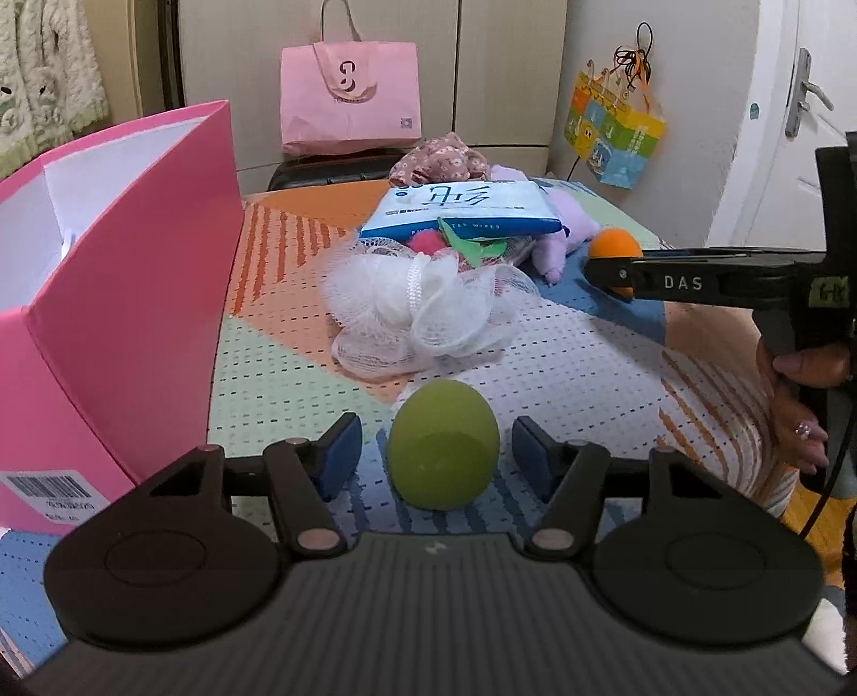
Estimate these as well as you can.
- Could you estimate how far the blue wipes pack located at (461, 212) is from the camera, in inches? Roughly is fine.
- It's about 9 in away.
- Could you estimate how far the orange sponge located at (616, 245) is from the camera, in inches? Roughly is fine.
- It's about 10 in away.
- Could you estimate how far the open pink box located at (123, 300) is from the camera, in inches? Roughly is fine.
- It's about 4 in away.
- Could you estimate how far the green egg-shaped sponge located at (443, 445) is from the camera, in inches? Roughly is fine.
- It's about 5 in away.
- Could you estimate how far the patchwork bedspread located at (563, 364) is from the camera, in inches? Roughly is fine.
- It's about 8 in away.
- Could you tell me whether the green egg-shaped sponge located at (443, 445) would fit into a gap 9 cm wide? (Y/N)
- Y.
